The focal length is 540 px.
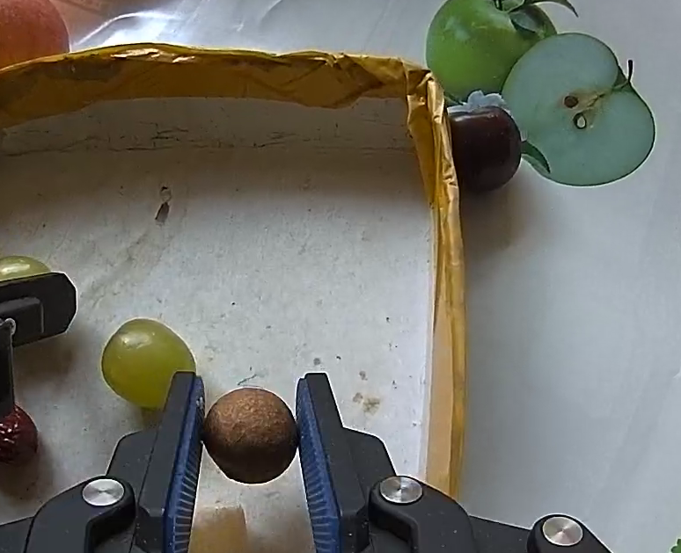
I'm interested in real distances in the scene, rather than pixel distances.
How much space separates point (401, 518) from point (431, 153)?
0.098 m

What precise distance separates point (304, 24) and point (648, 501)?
205 millimetres

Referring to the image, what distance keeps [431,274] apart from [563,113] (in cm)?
7.7

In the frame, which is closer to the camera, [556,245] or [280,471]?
[280,471]

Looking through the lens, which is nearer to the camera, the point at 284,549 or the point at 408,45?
the point at 284,549

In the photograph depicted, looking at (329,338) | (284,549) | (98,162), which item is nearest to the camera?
(284,549)

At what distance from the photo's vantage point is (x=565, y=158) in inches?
6.66

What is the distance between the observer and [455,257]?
12.0 cm

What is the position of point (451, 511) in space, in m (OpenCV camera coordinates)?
(0.018, 0.036, 0.077)

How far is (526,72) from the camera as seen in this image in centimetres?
17.7

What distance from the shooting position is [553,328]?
153 millimetres

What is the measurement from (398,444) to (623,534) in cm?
7.5

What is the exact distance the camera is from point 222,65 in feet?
0.504

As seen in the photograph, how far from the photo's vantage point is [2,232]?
0.569 feet

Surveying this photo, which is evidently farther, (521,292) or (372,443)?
(521,292)

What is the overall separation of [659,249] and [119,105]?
0.188 m

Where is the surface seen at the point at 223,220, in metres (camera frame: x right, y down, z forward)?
(-0.037, -0.018, 0.171)

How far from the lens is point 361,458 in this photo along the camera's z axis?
92mm

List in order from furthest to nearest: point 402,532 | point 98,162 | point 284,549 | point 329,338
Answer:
point 98,162
point 329,338
point 284,549
point 402,532

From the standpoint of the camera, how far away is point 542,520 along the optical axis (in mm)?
75

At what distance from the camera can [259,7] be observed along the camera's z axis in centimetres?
20.2

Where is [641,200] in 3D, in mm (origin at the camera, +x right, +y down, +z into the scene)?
(103, -24, 161)

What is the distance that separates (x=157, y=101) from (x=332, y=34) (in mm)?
73
